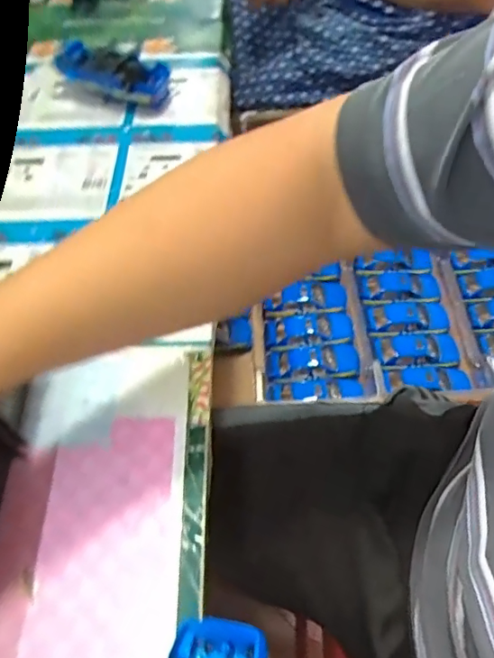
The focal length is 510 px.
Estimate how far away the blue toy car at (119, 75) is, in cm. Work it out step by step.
Edge pixels: (54, 57), (169, 87)
Actual size ≈ 14.7 cm
Size in the image = √((169 - 54)² + (87 - 57)²) = 119 px
Depth = focal length · actual size / size in the image = 510 · 14.7 / 119 = 63.0 cm
